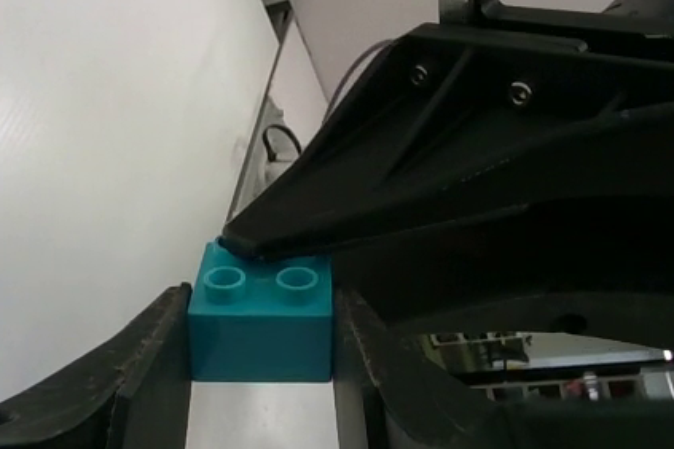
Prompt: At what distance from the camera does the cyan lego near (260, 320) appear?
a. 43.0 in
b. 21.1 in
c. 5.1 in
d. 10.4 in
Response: c. 5.1 in

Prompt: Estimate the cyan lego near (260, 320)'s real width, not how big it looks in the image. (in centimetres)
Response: 3.0 cm

